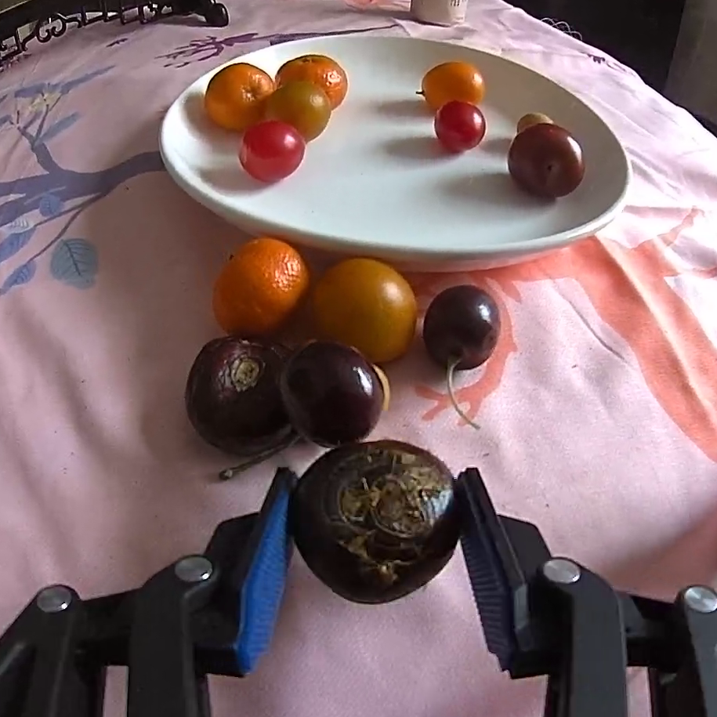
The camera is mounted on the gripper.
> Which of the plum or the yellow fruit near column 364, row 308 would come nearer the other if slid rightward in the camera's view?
the yellow fruit
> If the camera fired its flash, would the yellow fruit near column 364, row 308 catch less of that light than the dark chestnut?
yes
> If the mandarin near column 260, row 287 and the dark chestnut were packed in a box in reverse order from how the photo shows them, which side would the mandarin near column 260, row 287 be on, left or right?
right
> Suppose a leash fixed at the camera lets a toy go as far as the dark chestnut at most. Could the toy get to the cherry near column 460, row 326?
no
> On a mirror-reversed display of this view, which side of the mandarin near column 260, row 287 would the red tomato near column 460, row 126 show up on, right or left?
left
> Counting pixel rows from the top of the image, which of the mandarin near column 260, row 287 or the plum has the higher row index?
the mandarin
